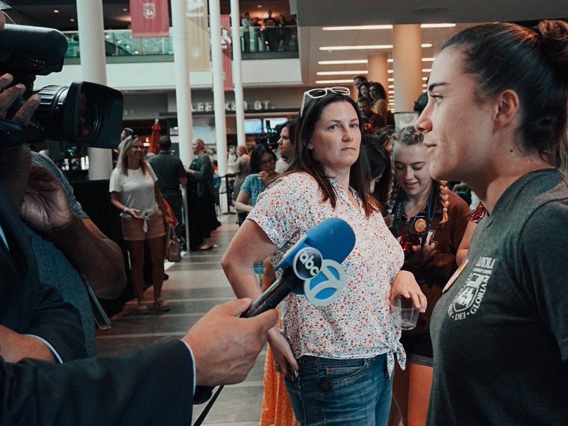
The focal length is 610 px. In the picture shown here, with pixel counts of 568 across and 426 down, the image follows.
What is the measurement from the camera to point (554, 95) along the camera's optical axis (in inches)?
50.7

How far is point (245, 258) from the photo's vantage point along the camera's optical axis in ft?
7.26

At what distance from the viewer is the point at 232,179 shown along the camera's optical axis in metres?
20.4

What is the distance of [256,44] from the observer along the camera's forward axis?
26.1 metres

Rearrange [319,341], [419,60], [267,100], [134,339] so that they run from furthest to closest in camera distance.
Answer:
[267,100], [419,60], [134,339], [319,341]

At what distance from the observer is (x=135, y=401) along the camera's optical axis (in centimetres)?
91

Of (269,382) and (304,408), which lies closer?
(304,408)

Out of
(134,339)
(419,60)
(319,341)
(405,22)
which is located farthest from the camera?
(419,60)

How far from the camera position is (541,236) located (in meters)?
1.09

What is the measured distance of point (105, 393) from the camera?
2.93ft

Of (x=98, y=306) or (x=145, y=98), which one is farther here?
(x=145, y=98)

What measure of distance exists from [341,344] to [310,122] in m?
0.88

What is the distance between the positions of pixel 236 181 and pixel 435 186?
21.4 ft

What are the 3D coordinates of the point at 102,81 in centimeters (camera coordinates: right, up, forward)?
(-197, 142, 665)

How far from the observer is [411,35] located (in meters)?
11.1

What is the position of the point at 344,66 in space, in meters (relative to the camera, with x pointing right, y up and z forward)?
(1.88, 4.57, 19.11)

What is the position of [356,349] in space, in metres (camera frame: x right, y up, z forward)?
(0.25, -0.47, 2.10)

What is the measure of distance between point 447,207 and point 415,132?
40cm

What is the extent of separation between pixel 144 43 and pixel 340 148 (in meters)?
25.2

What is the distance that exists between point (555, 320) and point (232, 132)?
28908 mm

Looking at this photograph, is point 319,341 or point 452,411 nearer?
point 452,411

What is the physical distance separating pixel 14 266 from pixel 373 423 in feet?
5.07

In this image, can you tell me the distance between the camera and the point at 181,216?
10.4 meters
